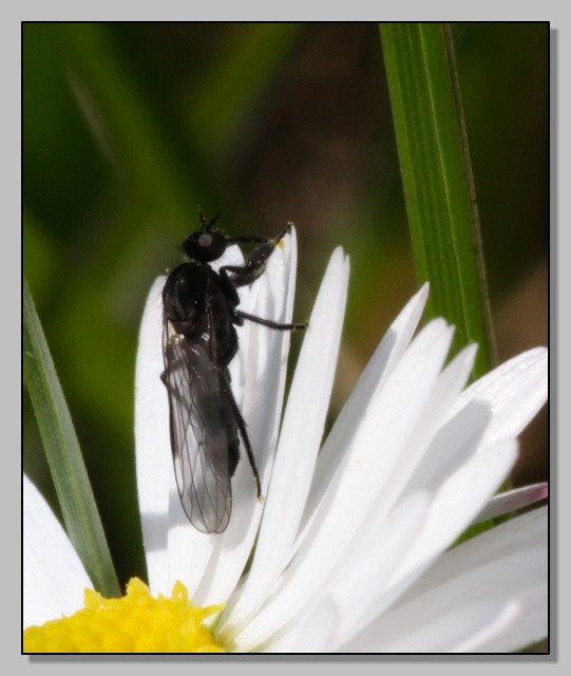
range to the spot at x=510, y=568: 0.04 m.
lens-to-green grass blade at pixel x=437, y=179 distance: 0.05 m.
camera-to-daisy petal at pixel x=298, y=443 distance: 0.04 m.
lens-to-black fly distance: 0.05 m.
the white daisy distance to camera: 0.04 m.
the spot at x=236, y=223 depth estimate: 0.06 m.
